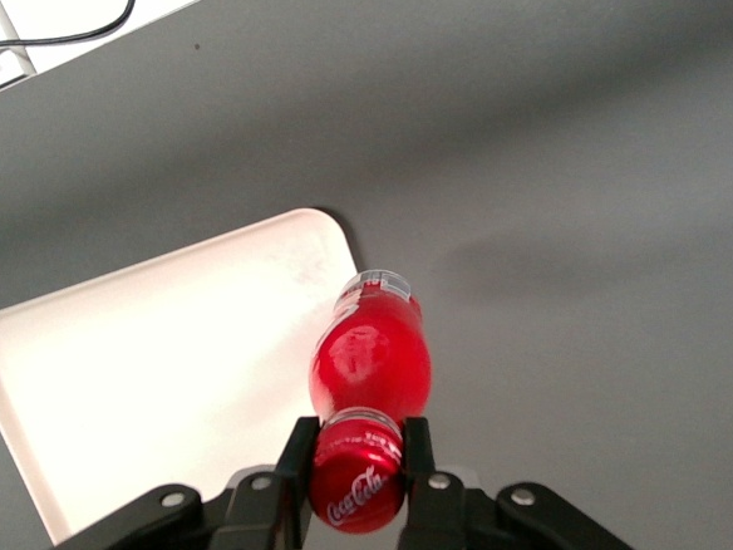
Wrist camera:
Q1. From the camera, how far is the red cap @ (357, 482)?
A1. The depth is 12.6 cm.

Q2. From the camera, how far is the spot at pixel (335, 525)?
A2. The depth is 12.8 cm.

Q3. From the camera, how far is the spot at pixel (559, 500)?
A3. The depth is 9.9 cm.

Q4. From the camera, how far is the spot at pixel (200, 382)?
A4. The depth is 45.6 cm.

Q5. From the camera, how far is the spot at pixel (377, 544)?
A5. The depth is 47.2 cm.

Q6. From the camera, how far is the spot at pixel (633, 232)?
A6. The depth is 40.8 cm.

